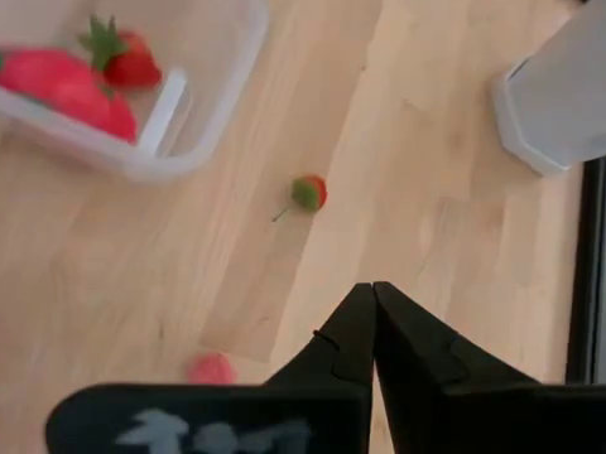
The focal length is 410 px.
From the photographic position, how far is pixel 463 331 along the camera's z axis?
0.341 meters

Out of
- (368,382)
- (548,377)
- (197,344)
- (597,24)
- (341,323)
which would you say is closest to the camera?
(368,382)

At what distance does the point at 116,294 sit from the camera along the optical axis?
0.247 m

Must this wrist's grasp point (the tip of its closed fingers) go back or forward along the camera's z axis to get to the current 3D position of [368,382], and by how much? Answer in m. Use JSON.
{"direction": "back", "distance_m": 0.050}

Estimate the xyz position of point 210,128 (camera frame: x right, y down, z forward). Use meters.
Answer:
(-0.064, -0.068, 0.288)

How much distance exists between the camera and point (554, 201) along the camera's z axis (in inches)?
16.60

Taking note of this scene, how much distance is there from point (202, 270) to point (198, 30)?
0.563 ft

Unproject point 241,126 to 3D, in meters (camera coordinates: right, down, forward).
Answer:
(-0.043, -0.072, 0.298)

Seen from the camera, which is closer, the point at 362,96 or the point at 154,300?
the point at 154,300

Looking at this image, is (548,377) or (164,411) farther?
(548,377)

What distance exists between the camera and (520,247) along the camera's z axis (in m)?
0.387

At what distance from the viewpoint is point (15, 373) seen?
222mm

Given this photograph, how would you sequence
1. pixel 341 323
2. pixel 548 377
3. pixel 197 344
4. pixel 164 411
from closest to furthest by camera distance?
pixel 164 411 → pixel 341 323 → pixel 197 344 → pixel 548 377

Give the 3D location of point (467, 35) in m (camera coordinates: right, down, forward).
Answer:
(0.173, -0.201, 0.417)

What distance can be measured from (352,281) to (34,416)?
206 millimetres

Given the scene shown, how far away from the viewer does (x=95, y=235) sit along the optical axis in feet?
0.814

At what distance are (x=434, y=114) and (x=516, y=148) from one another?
9.6 cm

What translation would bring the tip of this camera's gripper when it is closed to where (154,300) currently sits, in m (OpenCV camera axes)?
(-0.108, 0.026, 0.146)

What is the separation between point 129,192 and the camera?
260mm

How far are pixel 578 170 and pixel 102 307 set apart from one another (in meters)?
0.493

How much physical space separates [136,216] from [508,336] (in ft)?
1.062

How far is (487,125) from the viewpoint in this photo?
40.3 cm

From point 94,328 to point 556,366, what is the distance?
1.292 feet

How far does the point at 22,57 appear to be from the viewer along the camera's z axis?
0.674ft

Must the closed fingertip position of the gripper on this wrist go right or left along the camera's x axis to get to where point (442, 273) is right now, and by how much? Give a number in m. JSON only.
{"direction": "right", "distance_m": 0.102}

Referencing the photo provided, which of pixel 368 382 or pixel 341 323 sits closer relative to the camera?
pixel 368 382

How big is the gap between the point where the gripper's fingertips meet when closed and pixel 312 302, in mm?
189
